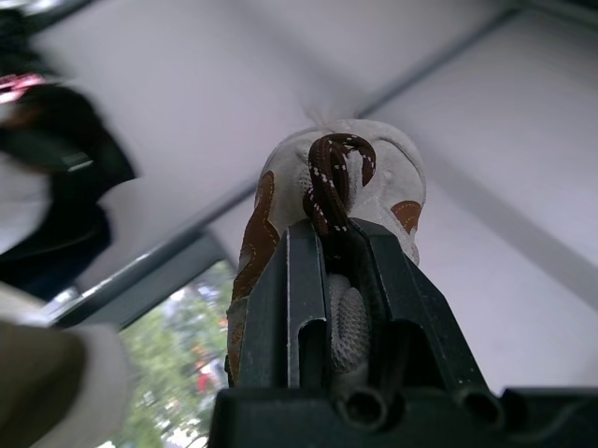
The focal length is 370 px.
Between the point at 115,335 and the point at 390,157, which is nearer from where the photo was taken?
the point at 390,157

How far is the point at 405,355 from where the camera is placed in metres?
0.065

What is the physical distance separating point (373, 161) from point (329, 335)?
0.220 ft

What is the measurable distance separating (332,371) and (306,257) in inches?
0.90

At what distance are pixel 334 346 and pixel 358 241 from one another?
24 millimetres

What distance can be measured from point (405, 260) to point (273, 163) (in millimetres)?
64

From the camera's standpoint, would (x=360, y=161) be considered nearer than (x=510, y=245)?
Yes

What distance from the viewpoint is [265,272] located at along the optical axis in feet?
0.246

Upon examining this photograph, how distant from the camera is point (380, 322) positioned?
0.216ft

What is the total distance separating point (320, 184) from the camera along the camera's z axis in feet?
0.306

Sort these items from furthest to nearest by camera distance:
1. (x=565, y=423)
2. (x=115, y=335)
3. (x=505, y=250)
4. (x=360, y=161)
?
(x=505, y=250), (x=115, y=335), (x=360, y=161), (x=565, y=423)

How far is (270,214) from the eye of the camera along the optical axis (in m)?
0.114

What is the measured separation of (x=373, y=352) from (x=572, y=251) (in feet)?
3.251

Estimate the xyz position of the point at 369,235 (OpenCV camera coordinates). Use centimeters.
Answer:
(1.5, 0.3, 8.1)

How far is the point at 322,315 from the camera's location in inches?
2.53

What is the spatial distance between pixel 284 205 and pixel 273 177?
0.047 feet

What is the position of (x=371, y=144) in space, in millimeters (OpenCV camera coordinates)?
(24, -27, 124)

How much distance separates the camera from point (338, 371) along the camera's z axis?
66mm

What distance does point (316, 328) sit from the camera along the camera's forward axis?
6.4 cm

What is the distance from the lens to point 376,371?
6.7 centimetres

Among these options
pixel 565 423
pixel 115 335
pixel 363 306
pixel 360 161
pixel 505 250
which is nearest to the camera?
pixel 565 423

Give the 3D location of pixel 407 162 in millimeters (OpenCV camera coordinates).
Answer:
(39, -22, 132)

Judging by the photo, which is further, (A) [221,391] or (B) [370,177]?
(B) [370,177]
